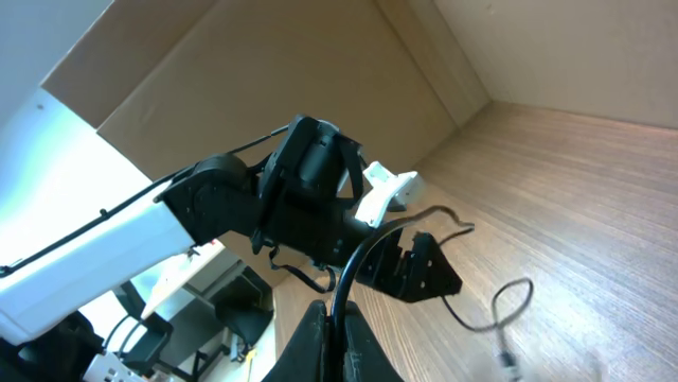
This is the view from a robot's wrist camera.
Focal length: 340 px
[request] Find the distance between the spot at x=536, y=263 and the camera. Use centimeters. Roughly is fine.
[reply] 49 cm, roughly.
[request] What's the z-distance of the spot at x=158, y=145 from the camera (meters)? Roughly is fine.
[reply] Estimated at 0.85 m.
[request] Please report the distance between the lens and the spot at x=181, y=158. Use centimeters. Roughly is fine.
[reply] Roughly 87 cm from the viewpoint.
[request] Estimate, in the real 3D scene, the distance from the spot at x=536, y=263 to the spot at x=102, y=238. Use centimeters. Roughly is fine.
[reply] I get 53 cm.
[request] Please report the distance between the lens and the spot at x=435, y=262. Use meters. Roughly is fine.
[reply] About 0.32 m from the camera.
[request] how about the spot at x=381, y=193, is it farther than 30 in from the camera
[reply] no
